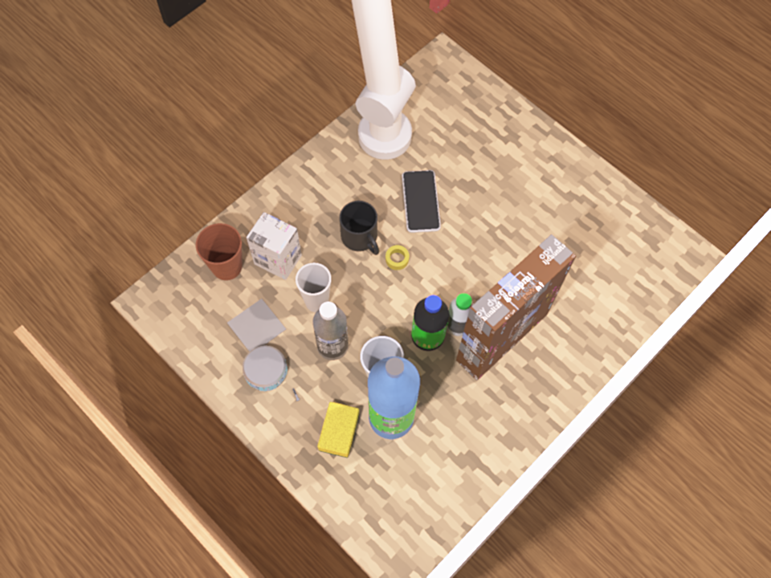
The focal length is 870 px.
> What's the distance from my viewpoint to the phone at pixel [421, 201], in m?
1.87 meters
> In this picture, how far from the camera is the mug at pixel [359, 226], in m?
1.85 meters
> Is point [250, 518] further away from the camera than the bottle at pixel [331, 331]?
Yes
> Order point [278, 503] and point [367, 112] by distance to the camera: which is closest?
Point [367, 112]
> In terms of distance from the camera, does point [524, 507] exceed point [433, 100]?
Yes
> From the camera's viewpoint, is point [355, 410] closer in than point [6, 182]?
Yes
> How far back from the lens is the cup at pixel [221, 250], in m?
1.80 meters
